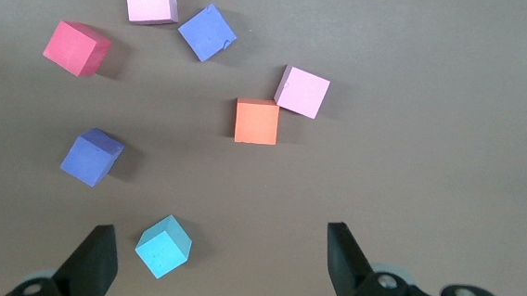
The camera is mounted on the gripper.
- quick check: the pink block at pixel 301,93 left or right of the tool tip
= right
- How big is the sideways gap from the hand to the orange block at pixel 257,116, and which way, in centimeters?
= right: 3.0
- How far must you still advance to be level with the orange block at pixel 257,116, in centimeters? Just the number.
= 36.2
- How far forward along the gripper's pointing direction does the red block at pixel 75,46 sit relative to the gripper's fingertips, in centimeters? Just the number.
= 36.4
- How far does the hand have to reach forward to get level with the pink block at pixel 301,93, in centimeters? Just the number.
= 36.1
